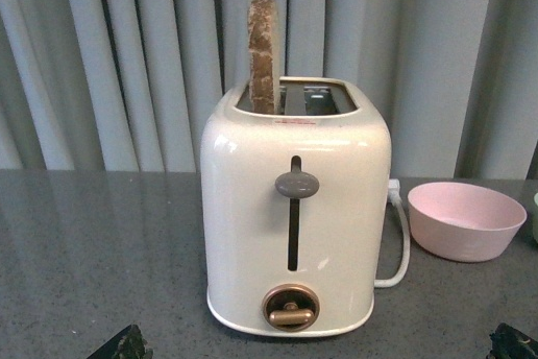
1. Where's the bread slice relative to the claw, left or right?
A) right
B) left
B
2. My camera shows the bread slice; should I move up or down in this frame to point straight at it?
A) down
B) up
B
3. Report the distance the bread slice lies ahead of the fingertips along the gripper's heading.
A) 15 cm
B) 24 cm
B
